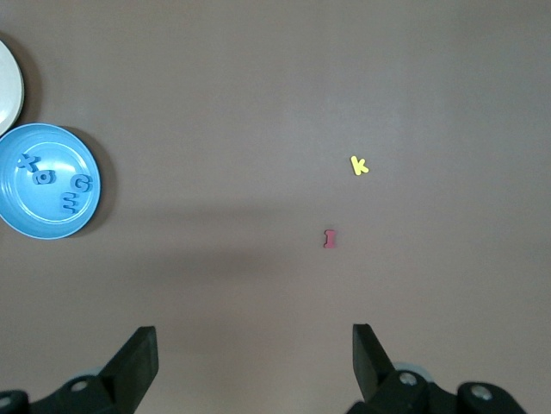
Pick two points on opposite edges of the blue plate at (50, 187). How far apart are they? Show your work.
Physical span ≈ 19.4 cm
Opposite edges: (50, 125), (50, 238)
Apparent span = 238 − 125 = 113 px
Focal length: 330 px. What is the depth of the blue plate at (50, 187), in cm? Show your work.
Depth = focal length × physical span ÷ apparent span = 330 × 19.4 ÷ 113 = 56.7 cm
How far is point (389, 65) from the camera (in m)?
0.546
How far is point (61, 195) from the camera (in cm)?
58.3
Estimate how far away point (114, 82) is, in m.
0.564
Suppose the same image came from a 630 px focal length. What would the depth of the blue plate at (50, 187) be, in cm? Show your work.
Depth = focal length × physical span ÷ apparent span = 630 × 19.4 ÷ 113 = 108.2 cm
